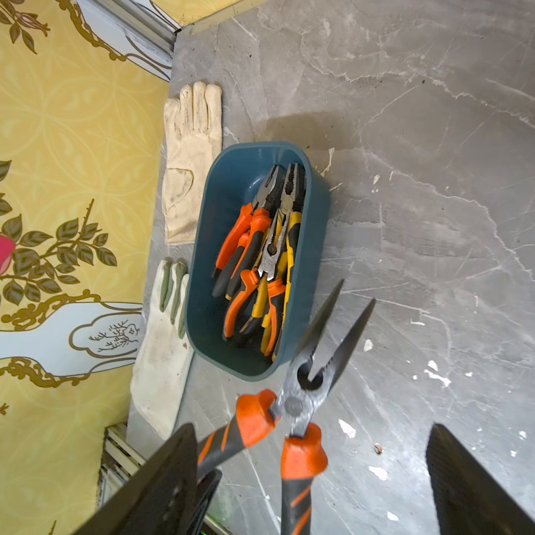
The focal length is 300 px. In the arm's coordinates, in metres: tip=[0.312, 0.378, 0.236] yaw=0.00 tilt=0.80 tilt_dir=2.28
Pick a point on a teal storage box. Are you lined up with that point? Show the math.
Teal storage box: pixel (241, 166)
Going straight down, the gripper lands at: (440, 351)
Gap right in the image: about -0.209 m
Gap up in the image: about 0.199 m
Image right, in the arm's axes = (cos(yaw), sin(yaw)) = (cos(0.00), sin(0.00)) = (1.000, 0.000)
Image up, in the arm's axes = (-sin(yaw), cos(yaw)) = (0.000, 1.000)
Move = gap right * image right + gap up * image up = -0.209 * (1.000, 0.000) + 0.199 * (0.000, 1.000) = (-0.209, 0.199) m
Goal = tip + move = (0.312, 0.378) + (-0.209, 0.199) = (0.103, 0.577) m
Distance to move = sqrt((-0.209)^2 + 0.199^2) = 0.289 m
Lined up (within 0.02 m)? 0.289 >= 0.02, so no
